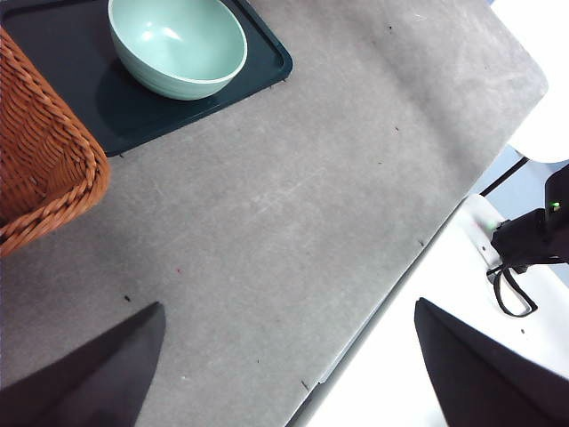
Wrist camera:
Input: Suppose the image is cut in two down the middle and only the left piece is saved. Is the part of the tray seen at 64,35 in the saved piece?
Output: yes
Input: Which side should I shove the teal bowl seen at 182,48 from, right or left, so it slides out of the frame across the more distant side edge?
Output: left
